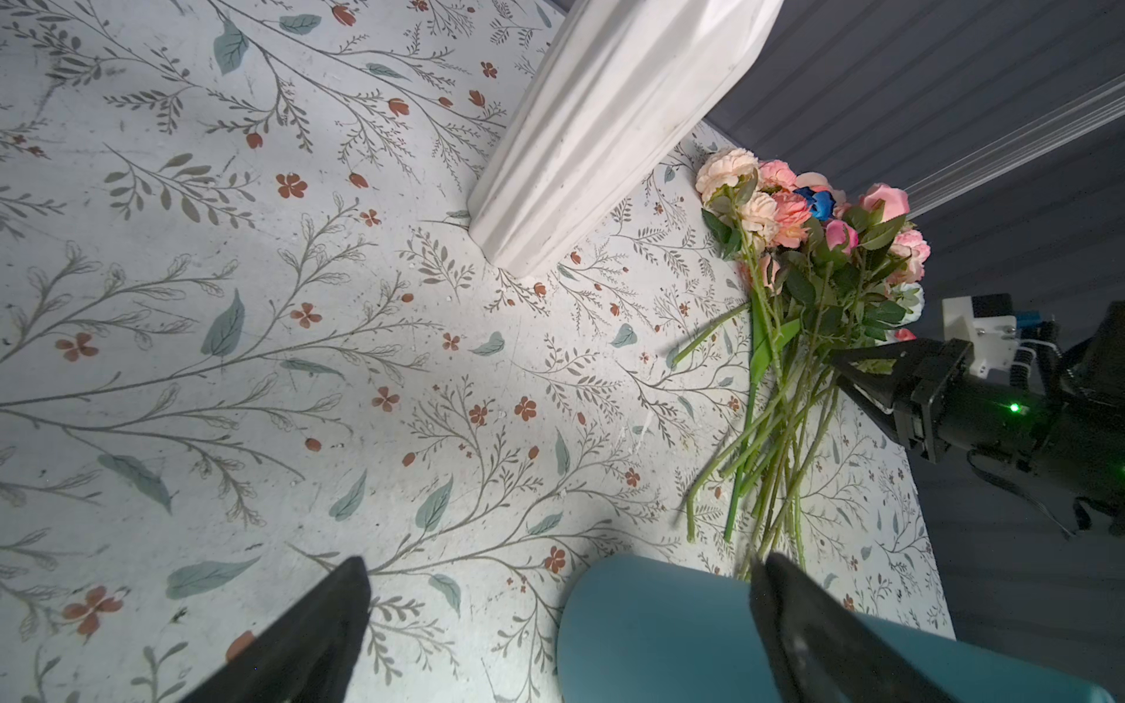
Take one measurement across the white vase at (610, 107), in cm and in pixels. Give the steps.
Real size ≈ 7.4 cm
Endpoints: (550, 50), (663, 156)
Size in pixels = √((663 − 550)² + (156 − 50)²) = 155 px
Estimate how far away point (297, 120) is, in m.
0.255
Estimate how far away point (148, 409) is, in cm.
18.1
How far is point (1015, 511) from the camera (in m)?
0.536
